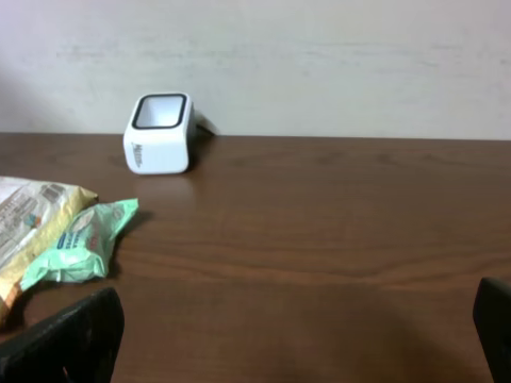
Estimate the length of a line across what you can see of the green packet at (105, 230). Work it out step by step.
Physical size ≈ 11.2 cm
Endpoints: (57, 281), (137, 199)
Size in the image = √((137 - 57)² + (281 - 199)²) = 115 px
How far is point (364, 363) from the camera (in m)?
0.250
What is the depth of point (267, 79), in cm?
56.3
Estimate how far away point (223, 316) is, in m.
0.288
